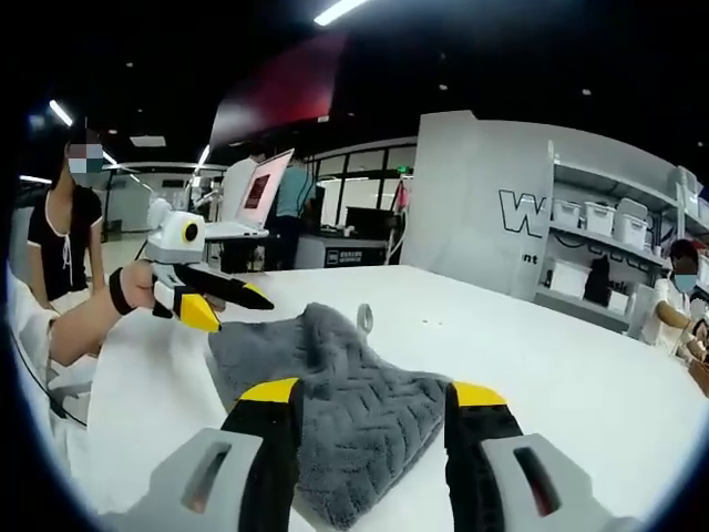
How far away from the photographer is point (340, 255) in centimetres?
242.0

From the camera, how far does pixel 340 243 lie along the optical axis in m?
2.385

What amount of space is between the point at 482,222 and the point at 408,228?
979 mm

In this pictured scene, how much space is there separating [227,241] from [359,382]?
1.638 feet

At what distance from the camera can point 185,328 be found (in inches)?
11.35

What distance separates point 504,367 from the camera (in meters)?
0.320

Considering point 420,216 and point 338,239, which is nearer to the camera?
point 338,239

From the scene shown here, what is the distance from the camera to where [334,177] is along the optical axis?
15.018ft

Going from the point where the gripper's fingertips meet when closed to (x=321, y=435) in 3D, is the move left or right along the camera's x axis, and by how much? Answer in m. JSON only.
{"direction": "left", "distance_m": 0.041}

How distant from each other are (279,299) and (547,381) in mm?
549

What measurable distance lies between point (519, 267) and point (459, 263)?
0.743 meters

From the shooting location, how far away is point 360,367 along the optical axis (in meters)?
0.216

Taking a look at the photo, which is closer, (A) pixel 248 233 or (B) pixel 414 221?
(A) pixel 248 233

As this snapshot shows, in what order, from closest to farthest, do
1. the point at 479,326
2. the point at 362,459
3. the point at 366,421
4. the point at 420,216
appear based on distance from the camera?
the point at 362,459 → the point at 366,421 → the point at 479,326 → the point at 420,216

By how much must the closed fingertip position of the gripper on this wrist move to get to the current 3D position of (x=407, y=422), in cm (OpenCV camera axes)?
(1.8, 5.1, 1.8)

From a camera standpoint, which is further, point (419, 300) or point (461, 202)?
point (461, 202)

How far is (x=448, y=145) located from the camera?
254.1cm

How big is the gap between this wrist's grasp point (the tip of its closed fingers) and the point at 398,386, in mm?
79

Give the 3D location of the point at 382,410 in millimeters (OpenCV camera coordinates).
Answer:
(12, 102, 158)

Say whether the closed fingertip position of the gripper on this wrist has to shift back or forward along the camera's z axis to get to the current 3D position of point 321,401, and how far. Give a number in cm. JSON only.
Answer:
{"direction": "forward", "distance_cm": 3.4}

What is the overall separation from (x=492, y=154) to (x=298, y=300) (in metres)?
2.949

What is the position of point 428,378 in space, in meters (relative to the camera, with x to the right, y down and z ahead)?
(0.056, 0.094, 0.197)

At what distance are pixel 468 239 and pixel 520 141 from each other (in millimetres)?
1490

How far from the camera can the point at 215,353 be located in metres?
0.207

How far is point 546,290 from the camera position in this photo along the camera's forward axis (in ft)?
5.196

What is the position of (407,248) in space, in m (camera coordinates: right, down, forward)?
(0.528, -0.369, 3.057)

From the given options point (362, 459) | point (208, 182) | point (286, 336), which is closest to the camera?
point (362, 459)
